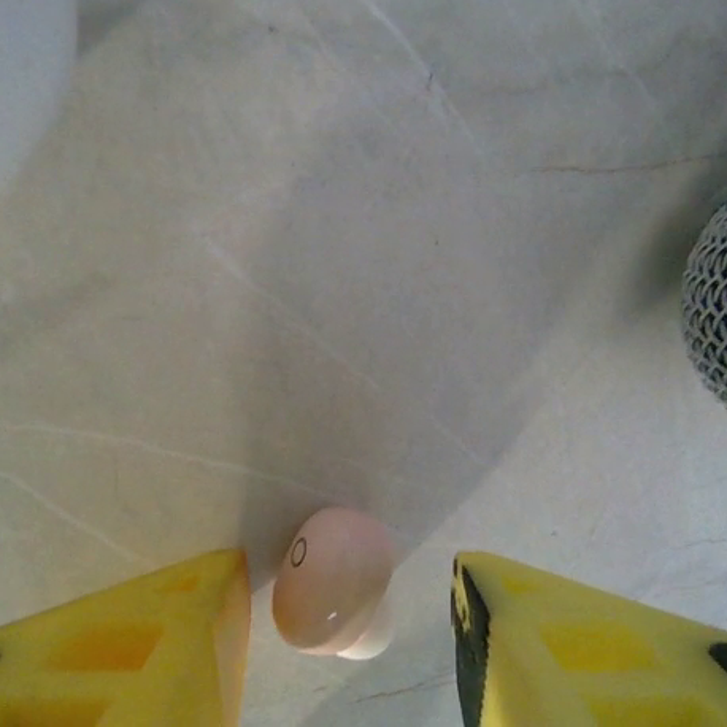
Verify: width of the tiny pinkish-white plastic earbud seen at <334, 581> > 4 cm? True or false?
False
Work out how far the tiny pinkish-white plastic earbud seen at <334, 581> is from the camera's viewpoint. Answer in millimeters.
About 86 mm
